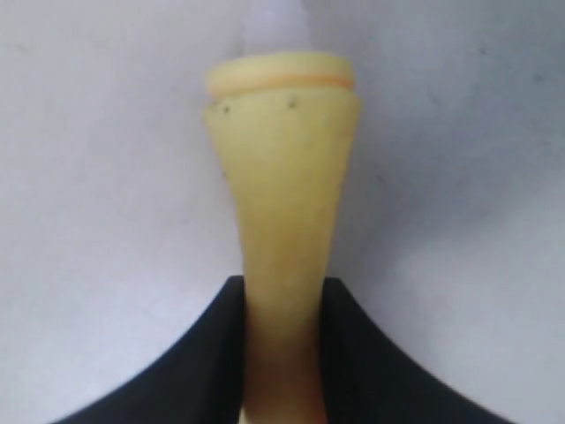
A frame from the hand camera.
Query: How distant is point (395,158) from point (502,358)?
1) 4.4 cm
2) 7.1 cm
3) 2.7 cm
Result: 2)
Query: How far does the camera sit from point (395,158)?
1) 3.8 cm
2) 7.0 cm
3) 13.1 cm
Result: 3)
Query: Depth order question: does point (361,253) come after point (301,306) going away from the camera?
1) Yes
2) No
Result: 1)
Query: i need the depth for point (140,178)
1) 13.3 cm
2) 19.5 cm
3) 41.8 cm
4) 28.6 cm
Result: 1)
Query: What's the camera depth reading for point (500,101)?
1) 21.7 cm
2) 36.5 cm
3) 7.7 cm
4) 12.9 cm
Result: 4)
